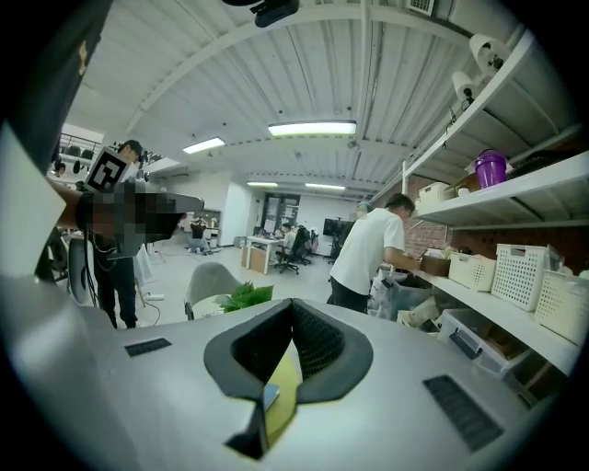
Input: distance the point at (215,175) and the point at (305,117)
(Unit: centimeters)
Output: The distance is about 397.6 centimeters.
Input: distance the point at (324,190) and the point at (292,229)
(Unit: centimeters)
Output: The distance is about 229.9 centimeters.
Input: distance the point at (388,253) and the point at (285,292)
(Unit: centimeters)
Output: The distance is about 202.7 centimeters.
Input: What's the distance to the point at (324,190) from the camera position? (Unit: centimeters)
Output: Its depth is about 499.9 centimeters.
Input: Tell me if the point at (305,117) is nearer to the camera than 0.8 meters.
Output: nope
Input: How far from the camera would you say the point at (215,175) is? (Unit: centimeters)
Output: Close to 441.4 centimeters.
